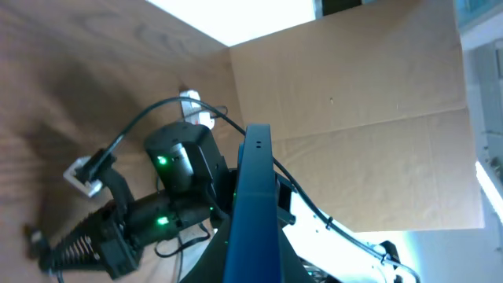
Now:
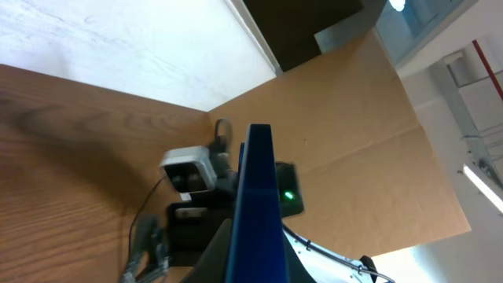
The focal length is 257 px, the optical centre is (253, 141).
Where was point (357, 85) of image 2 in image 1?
[408, 46]
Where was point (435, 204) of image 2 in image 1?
[455, 194]
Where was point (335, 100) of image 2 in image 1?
[377, 59]
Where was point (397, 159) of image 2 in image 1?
[428, 139]
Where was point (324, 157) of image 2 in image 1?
[347, 121]
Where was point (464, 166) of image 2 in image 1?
[477, 162]
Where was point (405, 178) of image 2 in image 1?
[430, 161]
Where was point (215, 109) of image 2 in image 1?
[238, 45]
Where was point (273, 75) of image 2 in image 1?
[313, 16]
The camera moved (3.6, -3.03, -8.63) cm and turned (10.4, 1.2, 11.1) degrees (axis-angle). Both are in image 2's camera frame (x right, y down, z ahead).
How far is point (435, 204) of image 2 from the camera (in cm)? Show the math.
Same point in image 1: (455, 194)
Lens distortion: small
Without the rotation = (455, 194) rotated by (-10.4, -1.2, -11.1) degrees = (466, 202)
Disparity in x = 466 - 435 = 31 px
Pixels from centre = 466 - 253 = 213 px
Depth = (focal length * move right - pixels from centre * move ahead) / disparity = (257 * 3.6 - 213 * (-8.63)) / 31 = (925.2 - (-1838.19)) / 31 = 2763.39 / 31 = 89.1 cm
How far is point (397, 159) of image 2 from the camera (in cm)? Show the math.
Same point in image 1: (428, 139)
Lens distortion: small
Without the rotation = (428, 139) rotated by (-10.4, -1.2, -11.1) degrees = (422, 152)
Disparity in x = 422 - 397 = 25 px
Pixels from centre = 422 - 253 = 169 px
Depth = (focal length * move right - pixels from centre * move ahead) / disparity = (257 * 3.6 - 169 * (-8.63)) / 25 = (925.2 - (-1458.47)) / 25 = 2383.67 / 25 = 95.3 cm
